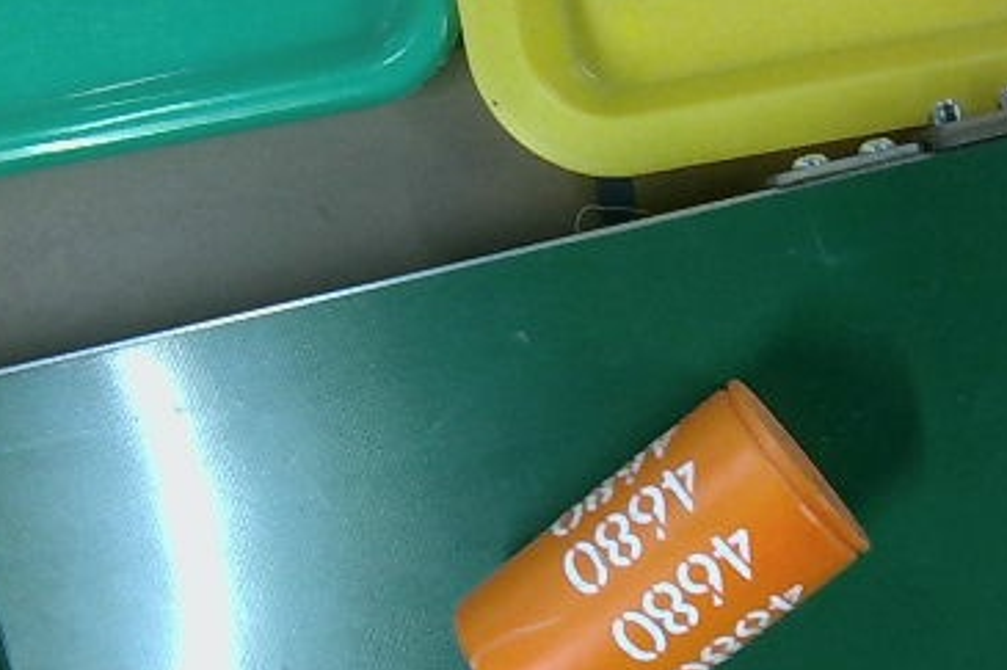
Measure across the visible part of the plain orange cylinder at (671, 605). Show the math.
Real size ≈ 4.4 cm
Opposite edges: (586, 499), (718, 664)
Size in the image = sqrt((718 - 586)^2 + (664 - 499)^2) = 211 px
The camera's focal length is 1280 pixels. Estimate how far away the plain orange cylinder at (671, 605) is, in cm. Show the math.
Depth = focal length * real size / size in the image = 1280 * 4.4 / 211 = 26.7 cm
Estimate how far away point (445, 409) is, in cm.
29.6
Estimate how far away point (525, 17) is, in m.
0.316
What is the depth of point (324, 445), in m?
0.300
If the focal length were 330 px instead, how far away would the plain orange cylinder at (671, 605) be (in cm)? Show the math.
Depth = focal length * real size / size in the image = 330 * 4.4 / 211 = 6.9 cm
